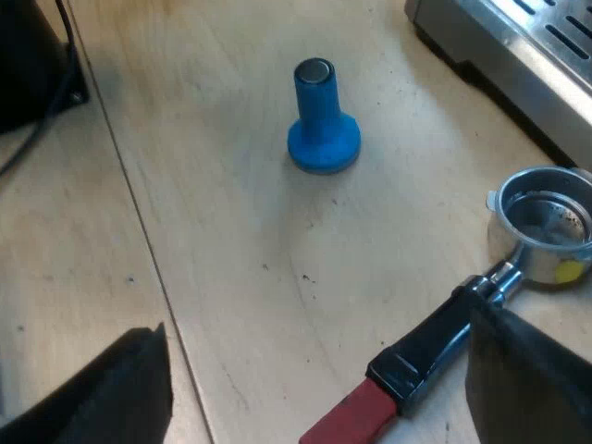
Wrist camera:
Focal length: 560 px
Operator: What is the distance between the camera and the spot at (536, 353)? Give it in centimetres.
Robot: 8.8
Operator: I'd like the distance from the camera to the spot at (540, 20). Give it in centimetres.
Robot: 35.4
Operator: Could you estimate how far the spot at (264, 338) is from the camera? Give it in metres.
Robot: 0.323
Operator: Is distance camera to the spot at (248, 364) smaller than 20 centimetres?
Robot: No.
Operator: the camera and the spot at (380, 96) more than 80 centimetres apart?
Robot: No.
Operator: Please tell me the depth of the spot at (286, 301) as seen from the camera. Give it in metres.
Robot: 0.334
